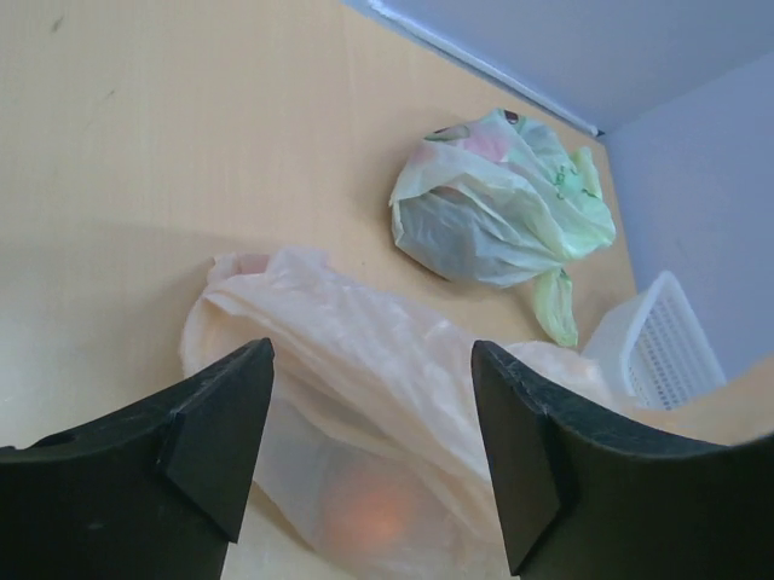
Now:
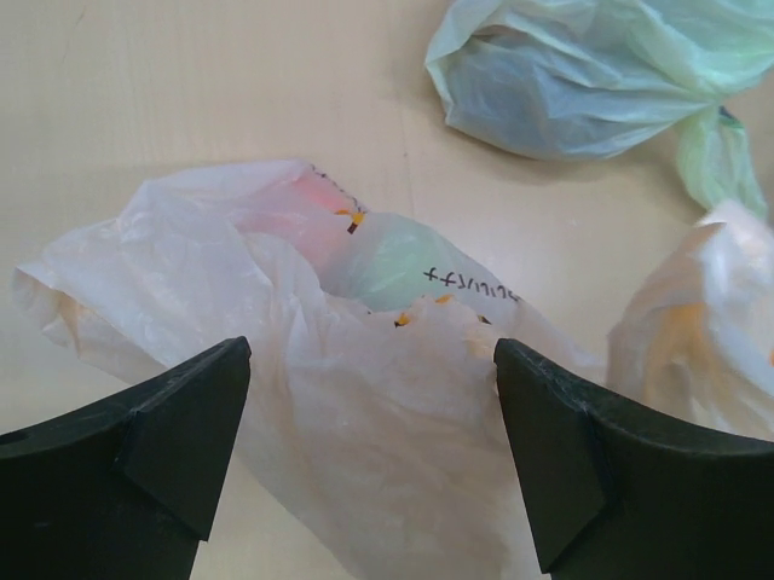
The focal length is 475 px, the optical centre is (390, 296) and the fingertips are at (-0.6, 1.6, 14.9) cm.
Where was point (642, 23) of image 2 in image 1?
[537, 209]
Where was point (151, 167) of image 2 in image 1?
[161, 232]
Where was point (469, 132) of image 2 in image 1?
[411, 254]
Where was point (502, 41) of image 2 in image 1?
[448, 198]
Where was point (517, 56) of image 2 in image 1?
[460, 210]
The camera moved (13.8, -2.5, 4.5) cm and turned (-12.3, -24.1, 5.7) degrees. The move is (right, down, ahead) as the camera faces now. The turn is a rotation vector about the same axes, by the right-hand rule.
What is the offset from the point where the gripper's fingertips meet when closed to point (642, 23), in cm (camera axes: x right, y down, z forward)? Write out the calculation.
In image 1: (537, 209)
Lens distortion: small
With the camera's turn undone = (537, 209) rotated by (12.3, 24.1, -5.7) degrees = (814, 21)
Disparity in x = 814 − 642 = 172 px
Pixels from centre = 814 − 390 = 424 px
Depth = (focal length × move right − pixels from centre × move ahead) / disparity = (475 × 13.8 − 424 × 4.5) / 172 = (6555 − 1908) / 172 = 4647 / 172 = 27.0 cm
Right of the camera ≈ 14.6 cm
Down from the camera ≈ -15.8 cm
From the fingertips = (right, down, depth) − fingertips = (14.6, -15.8, 27.0) − (-0.6, 1.6, 14.9) = (15.2, -17.4, 12.1) cm
Would closing now pinch that exact spot? no
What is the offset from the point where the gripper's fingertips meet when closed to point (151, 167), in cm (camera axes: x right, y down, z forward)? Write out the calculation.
In image 1: (161, 232)
Lens distortion: small
With the camera's turn undone = (161, 232) rotated by (12.3, 24.1, -5.7) degrees = (362, 147)
Disparity in x = 362 − 151 = 211 px
Pixels from centre = 362 − 390 = -28 px
Depth = (focal length × move right − pixels from centre × move ahead) / disparity = (475 × 13.8 − (-28) × 4.5) / 211 = (6555 − (-126)) / 211 = 6681 / 211 = 31.7 cm
Right of the camera ≈ -16.1 cm
Down from the camera ≈ -8.8 cm
From the fingertips = (right, down, depth) − fingertips = (-16.1, -8.8, 31.7) − (-0.6, 1.6, 14.9) = (-15.5, -10.4, 16.8) cm
Would closing now pinch that exact spot? no
